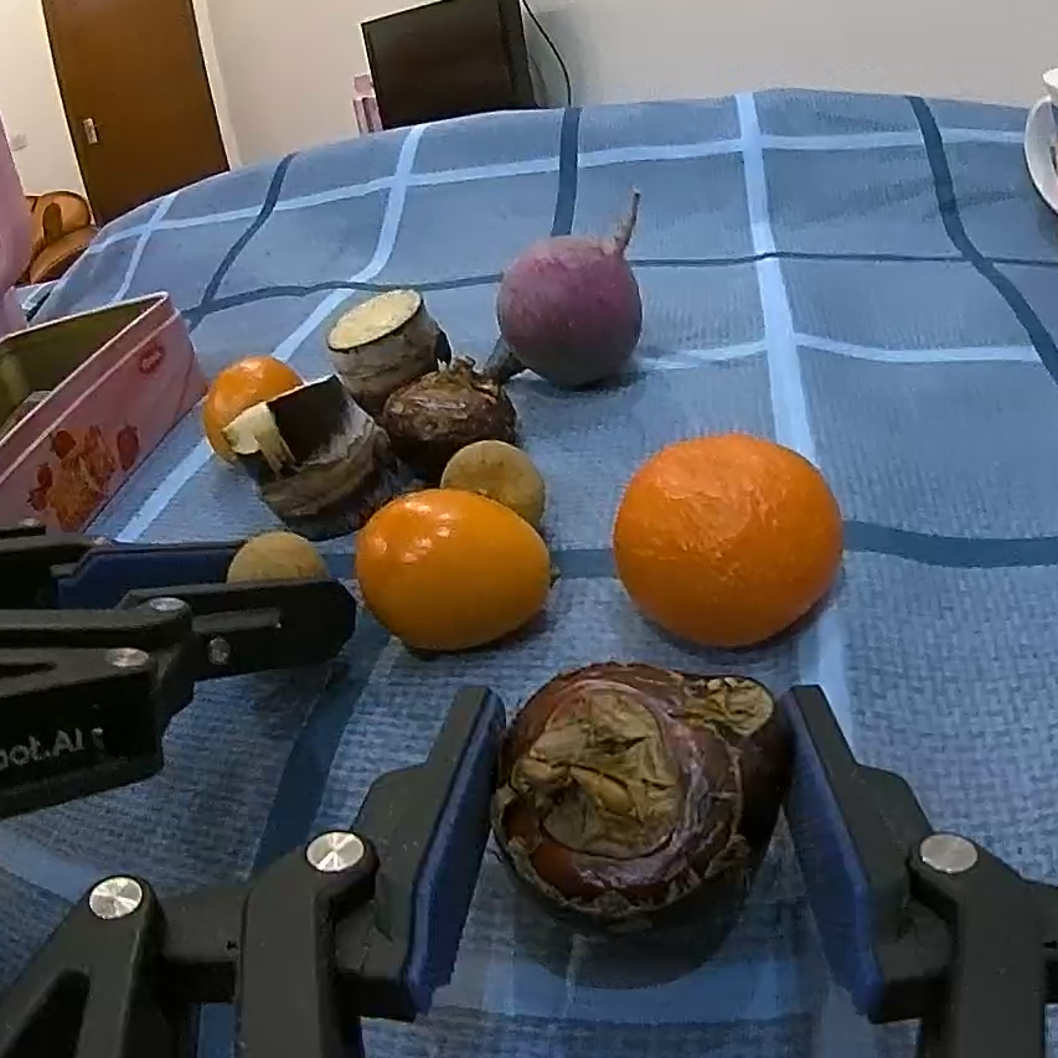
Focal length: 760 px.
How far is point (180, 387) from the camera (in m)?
0.28
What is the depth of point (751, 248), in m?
0.35
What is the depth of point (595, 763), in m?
0.10
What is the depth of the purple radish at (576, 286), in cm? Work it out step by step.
Actual size ≈ 4.4 cm
Edge pixels: (502, 278), (639, 293)
Size in the image = √((639 - 502)² + (293 - 278)²) = 138 px
Depth = focal length · actual size / size in the image = 760 · 4.4 / 138 = 24.2 cm
